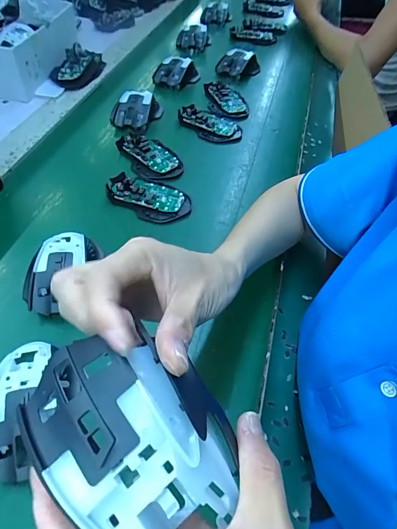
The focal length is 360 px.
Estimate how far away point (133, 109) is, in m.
0.586
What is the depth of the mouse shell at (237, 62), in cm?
75.0
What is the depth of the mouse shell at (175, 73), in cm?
70.9
